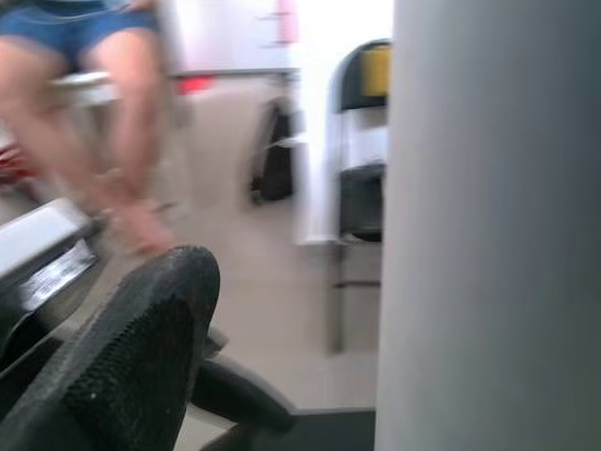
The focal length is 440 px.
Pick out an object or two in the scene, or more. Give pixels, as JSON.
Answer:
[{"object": "seated person", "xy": [89, 74]}]

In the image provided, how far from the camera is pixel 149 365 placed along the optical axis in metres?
0.070

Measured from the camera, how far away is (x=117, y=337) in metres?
0.067

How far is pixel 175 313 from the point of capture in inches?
3.08

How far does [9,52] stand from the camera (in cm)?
107.4

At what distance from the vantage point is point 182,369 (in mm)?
81

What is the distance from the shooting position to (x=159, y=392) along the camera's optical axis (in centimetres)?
7.3

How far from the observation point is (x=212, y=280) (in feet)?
0.311

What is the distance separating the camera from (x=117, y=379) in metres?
0.064

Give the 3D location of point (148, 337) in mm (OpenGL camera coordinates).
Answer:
(-24, -18, -71)
